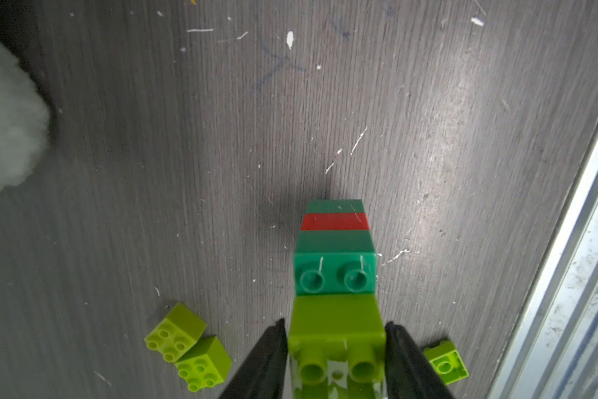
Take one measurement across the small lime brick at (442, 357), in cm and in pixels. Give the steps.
Actual span ≈ 3.7 cm
Edge pixels: (436, 344), (455, 382)
Span in the image = √((455 - 436)² + (382 - 344)²) = 42 px
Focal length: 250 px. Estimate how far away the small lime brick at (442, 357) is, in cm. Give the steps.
Distance = focal length · actual span / span in the image = 250 · 3.7 / 42 = 22.0 cm
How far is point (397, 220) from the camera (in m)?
0.194
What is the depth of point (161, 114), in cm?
17.4
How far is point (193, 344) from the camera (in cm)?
22.5
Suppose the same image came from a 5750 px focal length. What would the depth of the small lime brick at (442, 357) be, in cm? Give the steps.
Distance = focal length · actual span / span in the image = 5750 · 3.7 / 42 = 506.5 cm
